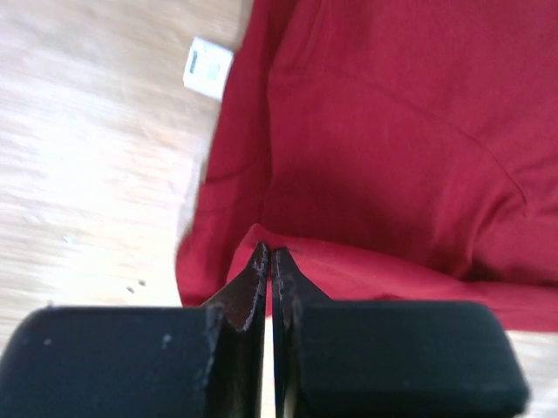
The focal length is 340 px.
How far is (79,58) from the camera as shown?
0.593ft

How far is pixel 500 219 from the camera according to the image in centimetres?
27.0

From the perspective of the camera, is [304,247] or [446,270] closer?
[304,247]

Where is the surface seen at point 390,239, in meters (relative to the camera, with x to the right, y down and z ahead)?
(0.085, 0.022, 0.264)

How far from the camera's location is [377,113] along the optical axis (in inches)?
8.45

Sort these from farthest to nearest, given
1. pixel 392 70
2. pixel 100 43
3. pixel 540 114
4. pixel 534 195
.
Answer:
pixel 534 195 → pixel 540 114 → pixel 392 70 → pixel 100 43

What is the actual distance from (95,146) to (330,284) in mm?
187

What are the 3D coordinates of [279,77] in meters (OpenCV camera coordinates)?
(0.000, -0.076, 0.194)

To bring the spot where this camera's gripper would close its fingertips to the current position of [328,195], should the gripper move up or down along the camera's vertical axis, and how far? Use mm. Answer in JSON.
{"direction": "up", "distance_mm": 29}

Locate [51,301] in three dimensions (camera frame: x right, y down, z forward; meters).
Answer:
(-0.177, 0.070, 0.262)

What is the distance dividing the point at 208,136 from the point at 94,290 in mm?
154

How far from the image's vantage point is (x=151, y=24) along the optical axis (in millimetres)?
177

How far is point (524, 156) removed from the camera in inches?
9.62

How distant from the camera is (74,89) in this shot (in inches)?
7.40

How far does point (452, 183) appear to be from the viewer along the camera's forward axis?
248mm

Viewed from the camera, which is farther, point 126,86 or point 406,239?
point 406,239

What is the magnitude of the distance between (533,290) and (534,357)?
138 millimetres

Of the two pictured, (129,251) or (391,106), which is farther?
(129,251)

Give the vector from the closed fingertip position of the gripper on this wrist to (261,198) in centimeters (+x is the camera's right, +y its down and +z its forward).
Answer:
(-0.9, -2.7, 8.4)

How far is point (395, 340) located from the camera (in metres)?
0.032

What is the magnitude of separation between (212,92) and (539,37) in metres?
0.198

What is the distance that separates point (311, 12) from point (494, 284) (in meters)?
0.269

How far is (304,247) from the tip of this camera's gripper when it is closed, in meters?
0.076

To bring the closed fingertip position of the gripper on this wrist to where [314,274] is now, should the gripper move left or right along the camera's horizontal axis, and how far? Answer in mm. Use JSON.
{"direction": "right", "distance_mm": 29}

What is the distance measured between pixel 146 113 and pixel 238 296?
0.497 feet

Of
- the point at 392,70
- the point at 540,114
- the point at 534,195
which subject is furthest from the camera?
the point at 534,195

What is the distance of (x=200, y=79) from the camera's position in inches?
7.62
